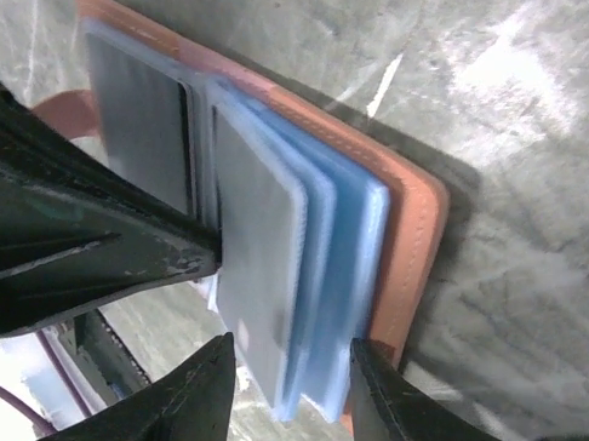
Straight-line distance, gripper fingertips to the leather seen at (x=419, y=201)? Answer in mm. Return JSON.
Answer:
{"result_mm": 58}
